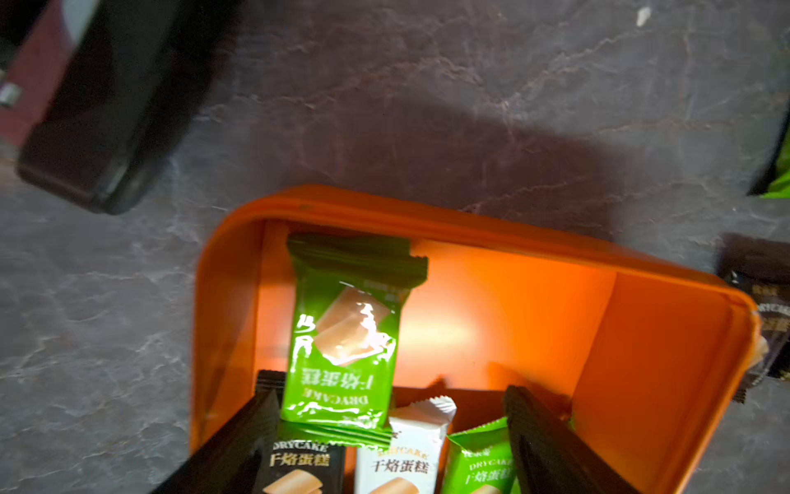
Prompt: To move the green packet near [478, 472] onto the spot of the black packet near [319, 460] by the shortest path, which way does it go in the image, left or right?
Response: Left

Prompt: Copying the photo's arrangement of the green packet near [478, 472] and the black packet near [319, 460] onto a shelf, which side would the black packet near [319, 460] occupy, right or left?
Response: Left

